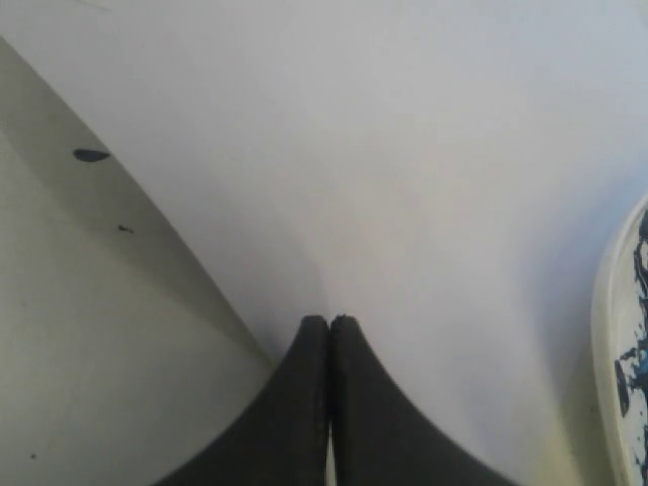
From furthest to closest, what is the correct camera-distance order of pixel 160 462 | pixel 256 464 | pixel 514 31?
pixel 514 31 → pixel 160 462 → pixel 256 464

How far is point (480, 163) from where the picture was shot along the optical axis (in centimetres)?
18.6

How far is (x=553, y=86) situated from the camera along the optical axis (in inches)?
8.97

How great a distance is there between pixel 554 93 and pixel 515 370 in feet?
0.424

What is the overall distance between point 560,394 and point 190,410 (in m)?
0.128

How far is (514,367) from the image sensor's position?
16.6 cm

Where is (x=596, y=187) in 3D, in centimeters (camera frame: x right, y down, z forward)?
(12.1, -1.5, 22.3)

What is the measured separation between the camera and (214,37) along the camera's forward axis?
5.51 inches

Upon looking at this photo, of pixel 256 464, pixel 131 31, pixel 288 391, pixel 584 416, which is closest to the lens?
pixel 256 464

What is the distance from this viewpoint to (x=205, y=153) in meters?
0.129

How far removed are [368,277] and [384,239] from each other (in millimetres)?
14

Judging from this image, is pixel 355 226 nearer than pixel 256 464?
No

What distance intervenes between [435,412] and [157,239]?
91 millimetres

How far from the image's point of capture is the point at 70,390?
3.93 inches

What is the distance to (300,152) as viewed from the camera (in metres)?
0.144

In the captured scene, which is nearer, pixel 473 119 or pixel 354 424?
pixel 354 424

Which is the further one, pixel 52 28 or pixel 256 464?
pixel 52 28

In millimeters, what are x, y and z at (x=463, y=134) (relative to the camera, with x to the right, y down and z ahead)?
(52, -32, 185)

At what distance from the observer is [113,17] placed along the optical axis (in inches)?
4.97

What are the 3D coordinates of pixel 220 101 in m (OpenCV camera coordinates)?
(-0.028, -0.032, 0.135)

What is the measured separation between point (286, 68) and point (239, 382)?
0.297ft

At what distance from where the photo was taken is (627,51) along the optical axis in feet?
0.913

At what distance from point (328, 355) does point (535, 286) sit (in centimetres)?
11.5
